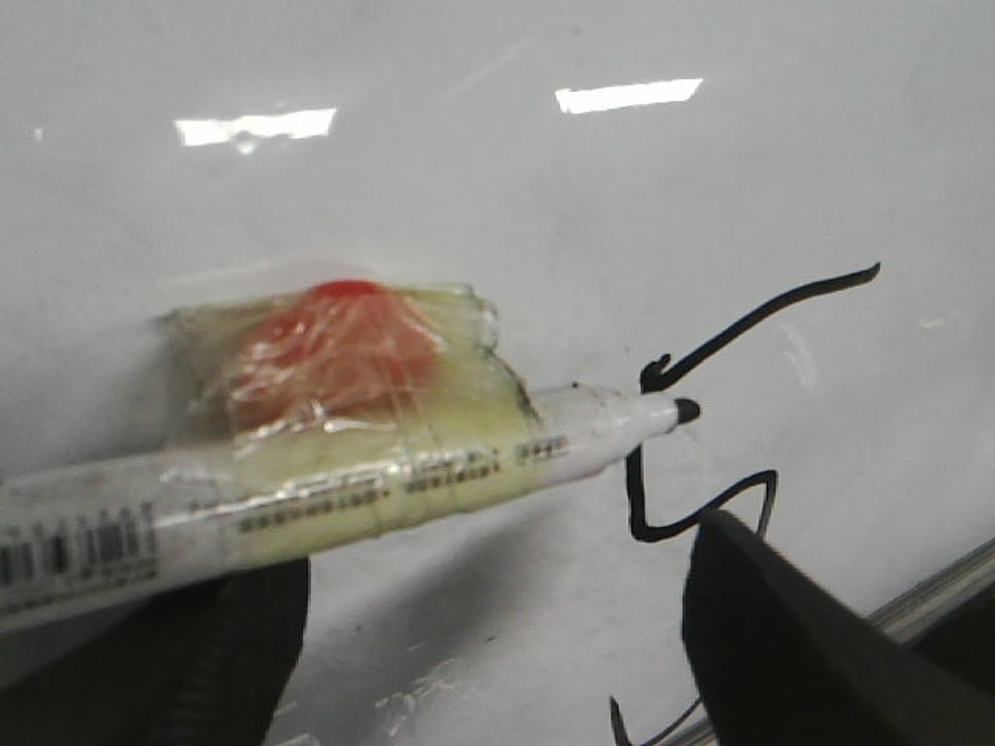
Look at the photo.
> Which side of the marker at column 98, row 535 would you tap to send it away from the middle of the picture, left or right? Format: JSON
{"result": "right"}
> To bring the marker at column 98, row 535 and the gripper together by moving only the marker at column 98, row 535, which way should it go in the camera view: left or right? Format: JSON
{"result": "right"}
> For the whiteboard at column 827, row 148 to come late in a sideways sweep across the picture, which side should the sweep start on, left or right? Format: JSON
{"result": "left"}
